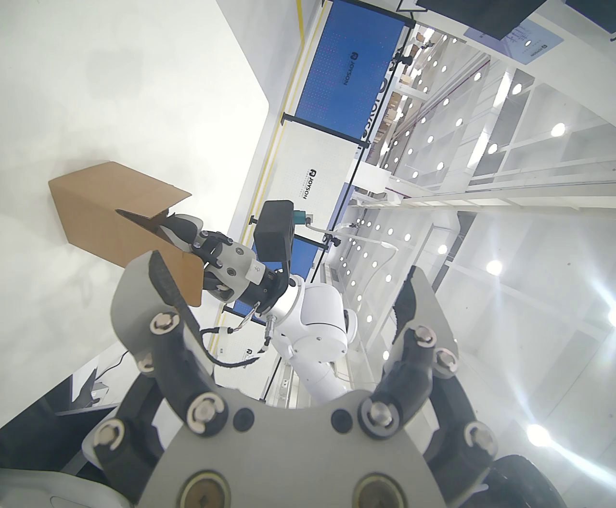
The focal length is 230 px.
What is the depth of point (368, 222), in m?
7.393
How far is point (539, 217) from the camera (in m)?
3.787
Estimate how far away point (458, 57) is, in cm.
465.9
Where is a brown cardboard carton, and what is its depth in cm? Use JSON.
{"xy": [95, 200], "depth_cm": 20.9}
